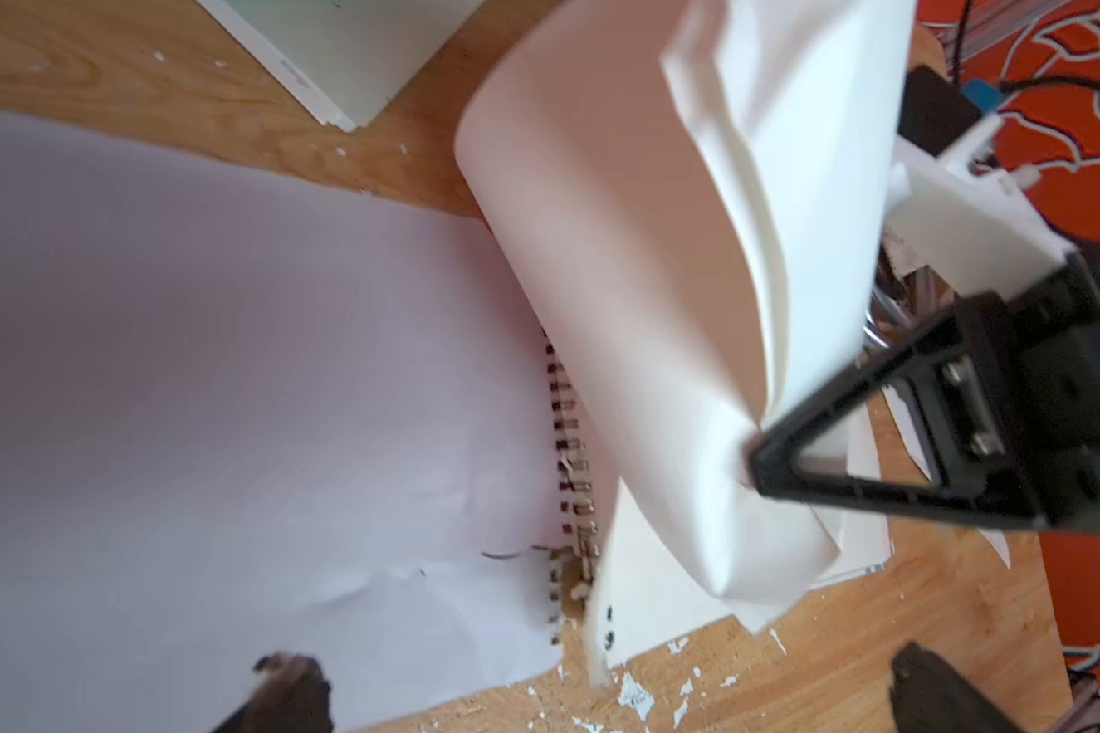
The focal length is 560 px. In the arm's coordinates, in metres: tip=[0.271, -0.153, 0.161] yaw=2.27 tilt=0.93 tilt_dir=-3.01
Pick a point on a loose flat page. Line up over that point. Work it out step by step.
Loose flat page: pixel (135, 360)
Going straight down, the gripper lands at: (366, 607)
Error right in the image ≈ -0.080 m
Error up in the image ≈ 0.074 m
Image right, in the arm's axes = (cos(yaw), sin(yaw)) = (cos(2.27), sin(2.27)) = (-0.644, 0.765)
Image up, in the arm's axes = (-sin(yaw), cos(yaw)) = (-0.765, -0.644)
Move = error right * image right + error up * image up = -0.080 * (-0.644, 0.765) + 0.074 * (-0.765, -0.644) = (-0.005, -0.109) m
New position = tip + move = (0.271, -0.153) + (-0.005, -0.109) = (0.266, -0.262) m
Length of the move = sqrt((-0.005)^2 + (-0.109)^2) = 0.109 m
Lined up before the move (within 0.02 m)? 0.109 >= 0.02, so no
